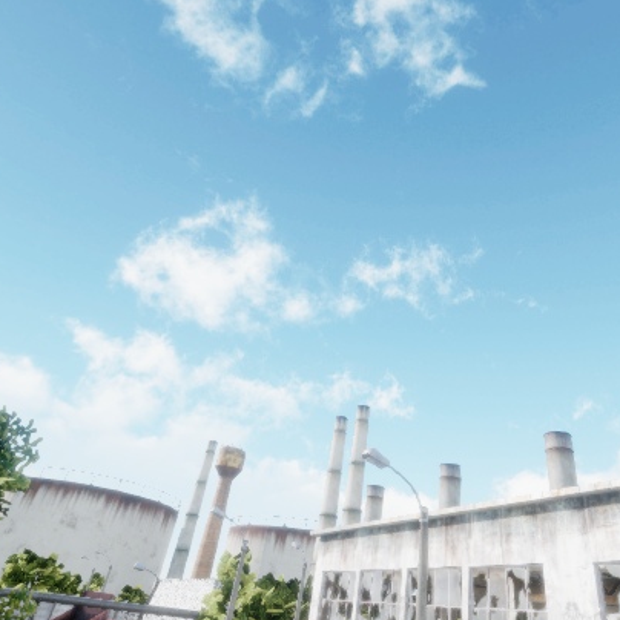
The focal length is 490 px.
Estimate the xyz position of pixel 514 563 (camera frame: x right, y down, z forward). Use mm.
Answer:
(7446, 8966, 17345)

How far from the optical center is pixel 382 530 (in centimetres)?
2537

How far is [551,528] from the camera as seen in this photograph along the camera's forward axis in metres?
16.4

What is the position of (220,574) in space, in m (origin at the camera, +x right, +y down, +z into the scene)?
(-6.76, 21.83, 44.11)

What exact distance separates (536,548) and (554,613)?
74.0 inches

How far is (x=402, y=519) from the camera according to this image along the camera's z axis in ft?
76.9

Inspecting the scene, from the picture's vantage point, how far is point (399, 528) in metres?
24.1

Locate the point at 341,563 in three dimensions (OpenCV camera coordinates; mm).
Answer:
(2102, 13698, 27852)

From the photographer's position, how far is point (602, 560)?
1443 centimetres

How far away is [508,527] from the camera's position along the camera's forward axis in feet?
59.4

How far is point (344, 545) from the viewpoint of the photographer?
28218mm

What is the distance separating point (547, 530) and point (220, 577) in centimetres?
3452

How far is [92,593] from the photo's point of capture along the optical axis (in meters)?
52.9

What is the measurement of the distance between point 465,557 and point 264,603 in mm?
28821

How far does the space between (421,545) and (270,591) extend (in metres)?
32.2

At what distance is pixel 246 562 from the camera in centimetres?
4440
